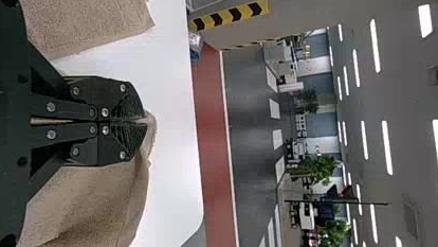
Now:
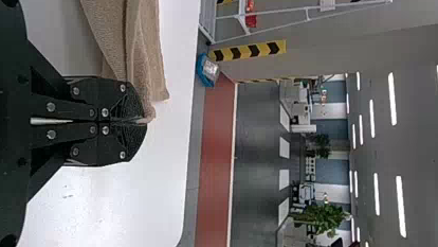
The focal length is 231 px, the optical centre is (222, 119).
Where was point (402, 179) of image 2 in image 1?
[388, 123]
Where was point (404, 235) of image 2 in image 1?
[391, 173]
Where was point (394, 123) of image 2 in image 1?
[378, 70]
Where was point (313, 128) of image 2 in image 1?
[300, 86]
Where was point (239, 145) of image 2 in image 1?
[231, 114]
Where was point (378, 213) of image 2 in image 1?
[366, 157]
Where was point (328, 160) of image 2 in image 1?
[317, 115]
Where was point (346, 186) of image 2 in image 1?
[335, 136]
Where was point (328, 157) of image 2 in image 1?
[316, 112]
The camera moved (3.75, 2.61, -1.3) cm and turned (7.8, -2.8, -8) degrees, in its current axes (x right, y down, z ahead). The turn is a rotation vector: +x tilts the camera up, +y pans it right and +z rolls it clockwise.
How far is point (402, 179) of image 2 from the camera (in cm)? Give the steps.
Same point in image 1: (388, 123)
Lens distortion: small
With the camera's turn undone = (388, 123) rotated by (-7.8, 2.8, 8) degrees = (405, 181)
Shift in x = 405 - 402 = 3 px, too small to triangulate
Estimated depth ≈ 489.8 cm
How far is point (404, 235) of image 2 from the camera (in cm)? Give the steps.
Same point in image 1: (391, 173)
Lens distortion: small
With the camera's turn undone = (391, 173) rotated by (-7.8, 2.8, 8) degrees = (406, 237)
Shift in x = 406 - 404 = 2 px, too small to triangulate
Estimated depth ≈ 470.7 cm
